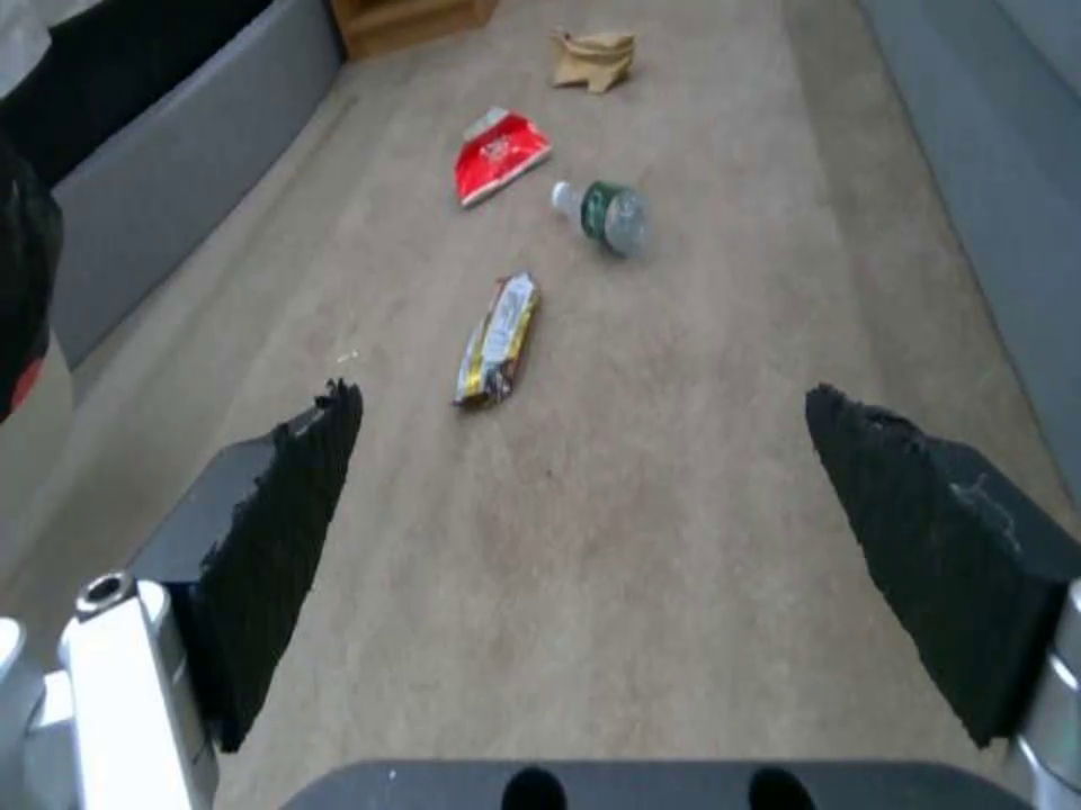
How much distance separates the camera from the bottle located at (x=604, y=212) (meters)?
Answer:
It's 0.672 m away.
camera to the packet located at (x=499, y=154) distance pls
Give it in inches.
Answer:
Maybe 35.3 in.
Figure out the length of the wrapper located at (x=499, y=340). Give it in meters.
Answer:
Estimated 0.160 m.
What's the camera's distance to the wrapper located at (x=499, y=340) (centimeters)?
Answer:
Depth: 63.5 cm.
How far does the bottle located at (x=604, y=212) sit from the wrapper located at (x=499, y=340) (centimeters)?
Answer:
Best guess: 17.9 cm.
